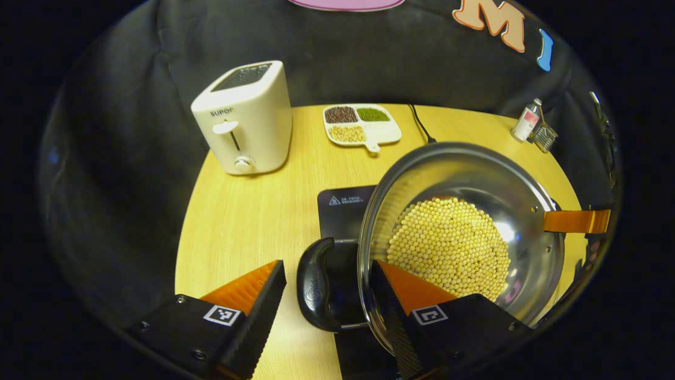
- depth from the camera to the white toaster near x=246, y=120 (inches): 8.3
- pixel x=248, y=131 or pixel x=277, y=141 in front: pixel x=248, y=131
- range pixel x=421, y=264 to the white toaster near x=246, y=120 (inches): 10.7
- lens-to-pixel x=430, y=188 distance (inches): 8.2
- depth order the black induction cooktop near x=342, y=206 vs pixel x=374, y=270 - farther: black induction cooktop near x=342, y=206
